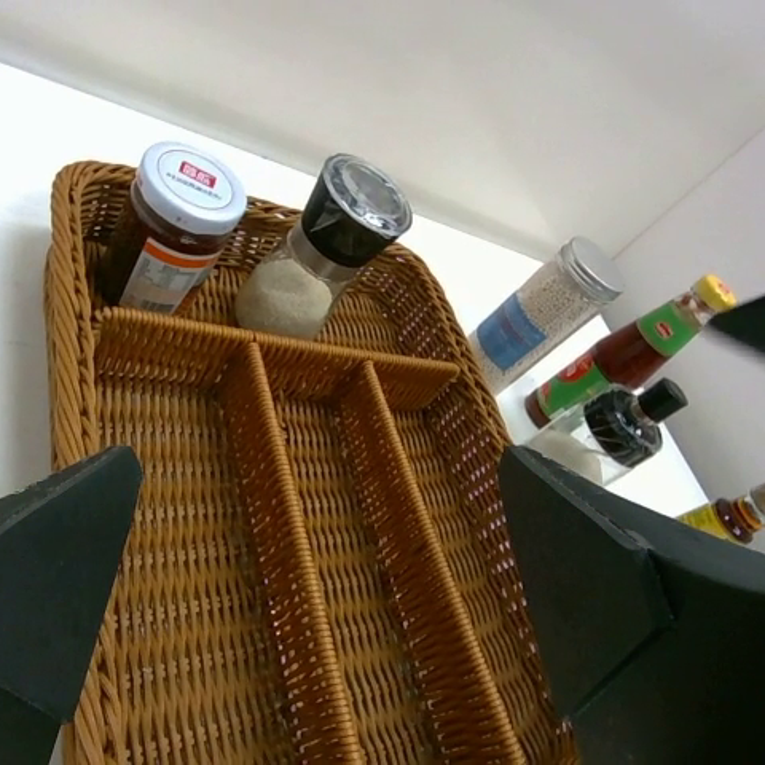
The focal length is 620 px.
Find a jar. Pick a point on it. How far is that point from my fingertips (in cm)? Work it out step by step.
Where the fingertips would meet: at (315, 460), depth: about 14.9 cm
Jar: at (185, 206), depth: about 32.8 cm
Forward = object depth - fingertip depth = 32.8 - 14.9 = 17.9 cm
Right of the fingertips: about -7.5 cm
Down from the fingertips: about -11.4 cm
Total distance = sqrt(forward^2 + right^2 + down^2) = sqrt(17.9^2 + (-7.5)^2 + (-11.4)^2) = 22.5 cm
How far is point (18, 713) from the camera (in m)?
0.10
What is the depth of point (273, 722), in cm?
29.4
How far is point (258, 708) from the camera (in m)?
0.29
